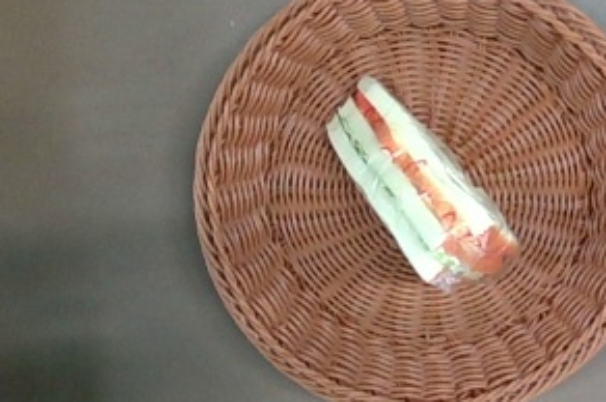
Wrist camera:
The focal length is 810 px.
> Where would you grab the sandwich, its left or right side, to pull it out toward the nearest side edge of the image? Answer in JSON.
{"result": "right"}
> If the image were mistakenly rotated a full 360 degrees, which side of centre would the sandwich land on, right or left? Answer in JSON.
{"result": "right"}
> If a gripper carried one of them right in front of its camera, which would leave more of the scene visible, the sandwich or the basket at column 277, row 322? Answer in JSON.
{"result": "the sandwich"}
